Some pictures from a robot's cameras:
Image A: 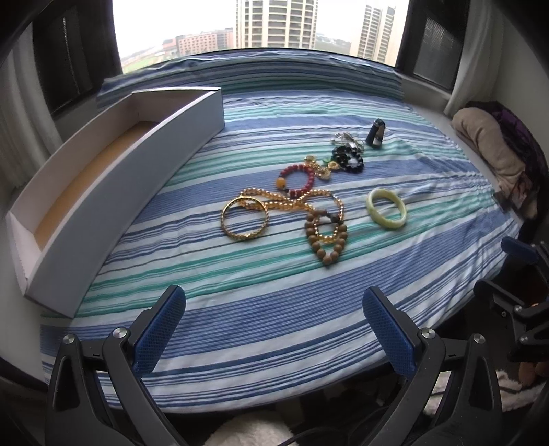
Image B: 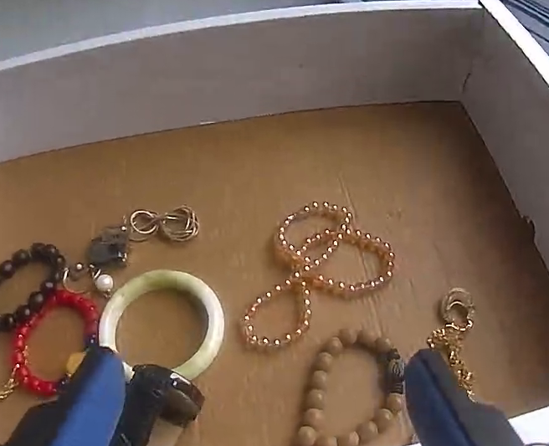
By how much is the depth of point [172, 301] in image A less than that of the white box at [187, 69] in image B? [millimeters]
277
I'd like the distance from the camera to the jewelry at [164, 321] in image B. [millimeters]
314
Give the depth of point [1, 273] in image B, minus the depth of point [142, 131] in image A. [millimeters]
-109
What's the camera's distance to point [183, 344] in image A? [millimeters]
196
